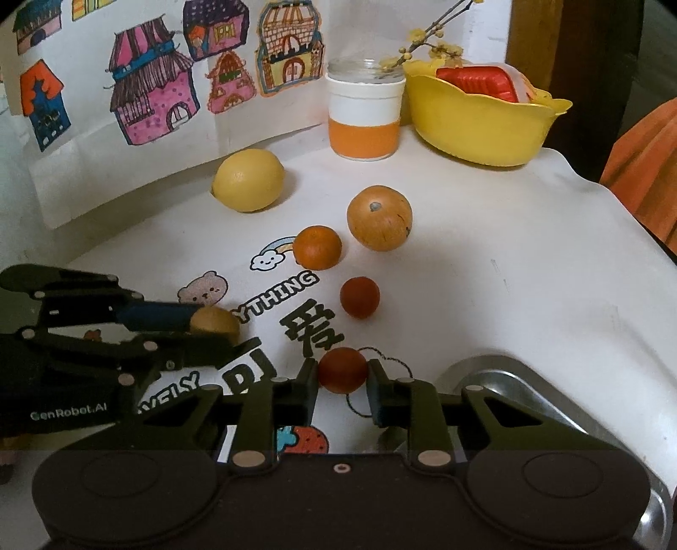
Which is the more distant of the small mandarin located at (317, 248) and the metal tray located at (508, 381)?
the small mandarin
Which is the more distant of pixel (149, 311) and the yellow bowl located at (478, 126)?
the yellow bowl located at (478, 126)
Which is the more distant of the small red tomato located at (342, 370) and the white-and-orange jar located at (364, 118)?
the white-and-orange jar
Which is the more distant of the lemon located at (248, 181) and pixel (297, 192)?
pixel (297, 192)
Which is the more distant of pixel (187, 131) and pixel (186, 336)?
pixel (187, 131)
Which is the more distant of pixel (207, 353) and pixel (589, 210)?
pixel (589, 210)
